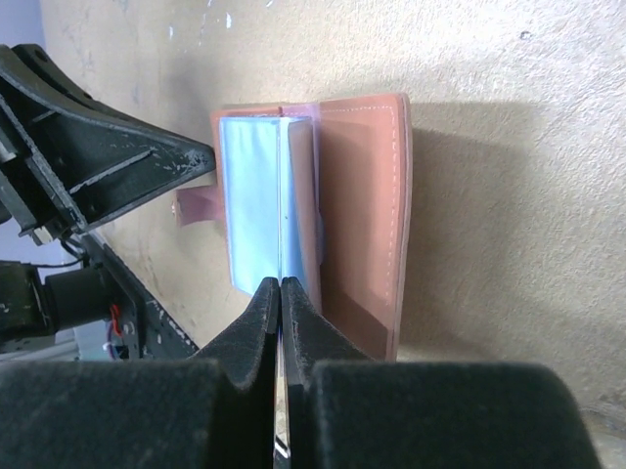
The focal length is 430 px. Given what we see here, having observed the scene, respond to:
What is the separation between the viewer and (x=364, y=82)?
0.16 m

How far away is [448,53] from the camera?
5.22 inches

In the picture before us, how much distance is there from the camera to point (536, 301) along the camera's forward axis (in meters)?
0.13

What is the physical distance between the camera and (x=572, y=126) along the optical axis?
112 millimetres

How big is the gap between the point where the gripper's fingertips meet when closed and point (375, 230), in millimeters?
38

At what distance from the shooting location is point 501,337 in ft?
0.45

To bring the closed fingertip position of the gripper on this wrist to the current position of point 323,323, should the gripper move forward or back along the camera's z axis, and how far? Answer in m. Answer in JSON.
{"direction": "back", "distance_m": 0.050}

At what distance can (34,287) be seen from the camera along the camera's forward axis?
1.331 ft

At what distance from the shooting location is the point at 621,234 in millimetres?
108

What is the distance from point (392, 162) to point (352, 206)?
27 mm

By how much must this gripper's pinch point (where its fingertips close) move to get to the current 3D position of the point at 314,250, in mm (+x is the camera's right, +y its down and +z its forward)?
(12, -11, 27)

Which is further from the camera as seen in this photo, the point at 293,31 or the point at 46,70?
the point at 46,70

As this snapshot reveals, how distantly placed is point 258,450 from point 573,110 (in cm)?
10.9

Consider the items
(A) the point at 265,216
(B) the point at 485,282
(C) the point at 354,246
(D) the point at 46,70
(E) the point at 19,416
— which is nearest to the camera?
(E) the point at 19,416

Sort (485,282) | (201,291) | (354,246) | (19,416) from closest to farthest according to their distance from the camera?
1. (19,416)
2. (485,282)
3. (354,246)
4. (201,291)

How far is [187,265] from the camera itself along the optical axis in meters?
0.31

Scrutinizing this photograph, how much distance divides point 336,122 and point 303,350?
0.10 meters

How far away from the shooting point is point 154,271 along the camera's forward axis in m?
0.38

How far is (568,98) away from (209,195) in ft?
0.59

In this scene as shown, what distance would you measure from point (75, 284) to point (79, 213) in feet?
0.82

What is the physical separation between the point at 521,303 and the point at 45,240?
21.8 centimetres

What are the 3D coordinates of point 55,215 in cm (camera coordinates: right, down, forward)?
(-14.1, -1.0, 22.2)

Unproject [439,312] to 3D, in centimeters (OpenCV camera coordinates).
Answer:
(4.4, 2.7, 15.2)

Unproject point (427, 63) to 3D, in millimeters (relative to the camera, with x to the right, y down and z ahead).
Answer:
(36, -54, 138)

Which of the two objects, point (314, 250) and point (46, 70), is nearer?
point (314, 250)

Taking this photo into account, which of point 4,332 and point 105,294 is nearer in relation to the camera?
point 4,332

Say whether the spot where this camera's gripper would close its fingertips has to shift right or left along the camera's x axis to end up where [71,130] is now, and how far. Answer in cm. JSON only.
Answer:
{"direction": "left", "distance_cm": 11.4}
